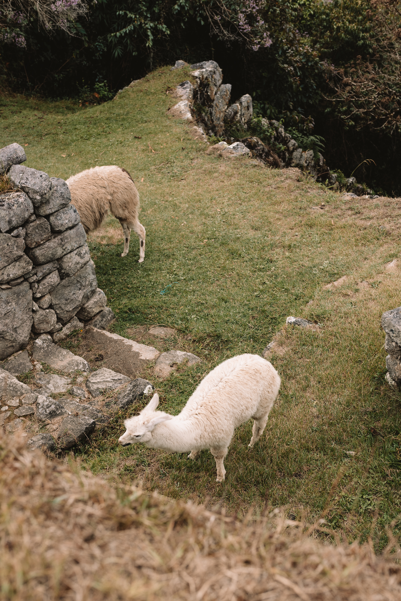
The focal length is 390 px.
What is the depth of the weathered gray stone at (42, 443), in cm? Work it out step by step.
Edge pixels: (27, 442), (55, 445)
True size: about 29.7 cm
Size in pixels = sqrt((55 - 27)^2 + (445 - 442)^2) = 28 px
Distance from the camera = focal length * true size / size in pixels = 390 * 29.7 / 28 = 413.7 cm
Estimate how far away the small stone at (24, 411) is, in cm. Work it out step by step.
Edge pixels: (13, 412), (33, 408)
True size: about 23.6 cm
Size in pixels = sqrt((33 - 13)^2 + (412 - 408)^2) = 20 px
Distance from the camera = focal length * true size / size in pixels = 390 * 23.6 / 20 = 460.2 cm
